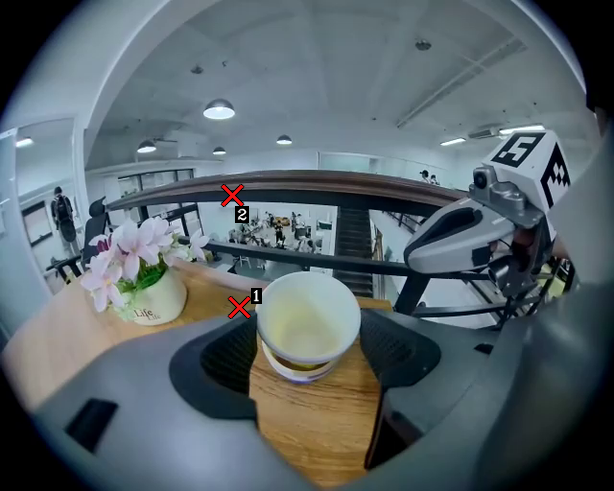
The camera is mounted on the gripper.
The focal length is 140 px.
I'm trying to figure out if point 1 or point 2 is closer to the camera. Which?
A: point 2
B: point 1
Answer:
B
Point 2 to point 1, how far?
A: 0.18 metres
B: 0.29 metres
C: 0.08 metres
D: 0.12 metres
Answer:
B
